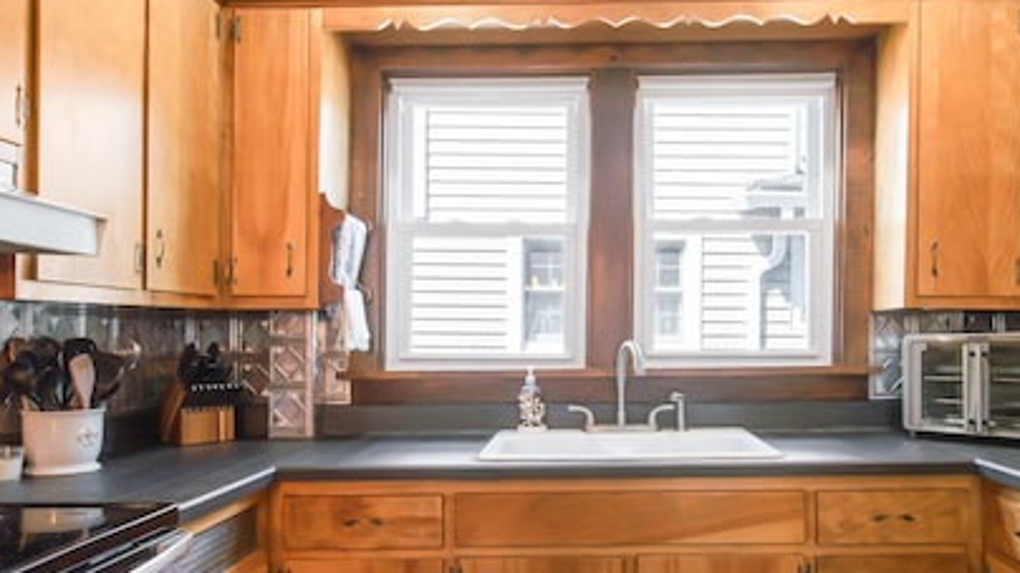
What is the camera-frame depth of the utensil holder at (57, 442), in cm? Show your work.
Edges: (21, 441), (103, 441)
Actual size across the line of sight ~ 19.6 cm
Apparent size = 103 - 21 = 82 px
Focal length ~ 800 px
Depth = focal length * actual size / apparent size = 800 * 19.6 / 82 = 191.2 cm
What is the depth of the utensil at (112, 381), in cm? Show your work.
Edges: (100, 349), (97, 406)
Actual size across the line of sight ~ 14.7 cm
Apparent size = sqrt((100 - 97)**2 + (406 - 349)**2) = 57 px
Depth = focal length * actual size / apparent size = 800 * 14.7 / 57 = 206.3 cm
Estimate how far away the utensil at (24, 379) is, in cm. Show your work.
Edges: (23, 349), (23, 409)
Actual size across the line of sight ~ 14.6 cm
Apparent size = 409 - 349 = 60 px
Depth = focal length * actual size / apparent size = 800 * 14.6 / 60 = 194.7 cm
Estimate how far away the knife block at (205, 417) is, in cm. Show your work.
Edges: (162, 414), (237, 414)
Actual size across the line of sight ~ 23.0 cm
Apparent size = 237 - 162 = 75 px
Depth = focal length * actual size / apparent size = 800 * 23.0 / 75 = 245.3 cm
